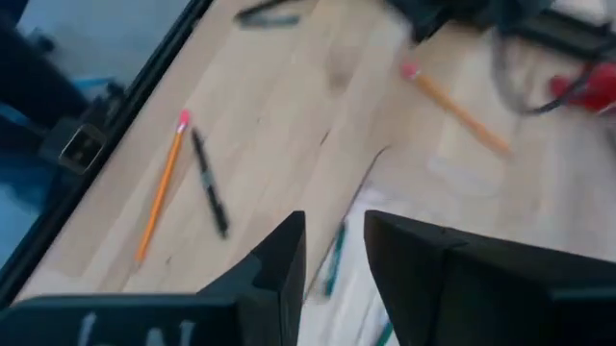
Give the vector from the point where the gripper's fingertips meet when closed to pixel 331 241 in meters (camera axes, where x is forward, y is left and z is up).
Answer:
(0.260, -0.018, -0.063)

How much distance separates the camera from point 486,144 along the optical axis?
0.43 m

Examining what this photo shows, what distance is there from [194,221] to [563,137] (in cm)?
51.5

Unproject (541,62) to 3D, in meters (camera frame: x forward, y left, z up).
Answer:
(0.482, -0.364, 0.170)

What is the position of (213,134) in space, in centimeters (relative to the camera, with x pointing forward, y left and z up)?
(39.8, 12.0, 4.9)

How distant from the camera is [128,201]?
14.26 inches

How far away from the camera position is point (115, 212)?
357 mm

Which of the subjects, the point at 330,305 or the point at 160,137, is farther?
the point at 160,137

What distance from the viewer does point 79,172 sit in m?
0.35

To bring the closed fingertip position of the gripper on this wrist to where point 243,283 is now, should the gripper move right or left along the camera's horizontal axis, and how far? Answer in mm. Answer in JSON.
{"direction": "left", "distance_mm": 23}

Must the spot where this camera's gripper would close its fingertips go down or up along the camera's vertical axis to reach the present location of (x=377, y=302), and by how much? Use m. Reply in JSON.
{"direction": "down", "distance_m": 0.128}

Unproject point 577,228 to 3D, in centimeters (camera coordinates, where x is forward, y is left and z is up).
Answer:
(40.4, -35.3, -7.3)

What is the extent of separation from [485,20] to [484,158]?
22.7 centimetres

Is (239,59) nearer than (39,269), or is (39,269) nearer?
(39,269)

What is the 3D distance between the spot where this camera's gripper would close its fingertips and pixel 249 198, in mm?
279

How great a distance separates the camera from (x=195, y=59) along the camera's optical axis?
1.414ft

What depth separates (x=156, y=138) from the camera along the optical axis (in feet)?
1.28

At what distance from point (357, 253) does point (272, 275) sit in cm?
32.1

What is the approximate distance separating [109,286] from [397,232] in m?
0.36

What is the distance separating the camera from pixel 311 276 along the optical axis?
0.35m

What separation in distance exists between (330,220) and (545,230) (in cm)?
28.0

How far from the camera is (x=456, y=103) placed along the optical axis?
0.45 meters

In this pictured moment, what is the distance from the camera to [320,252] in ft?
1.19

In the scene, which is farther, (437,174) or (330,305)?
(437,174)

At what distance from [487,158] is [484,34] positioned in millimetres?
213
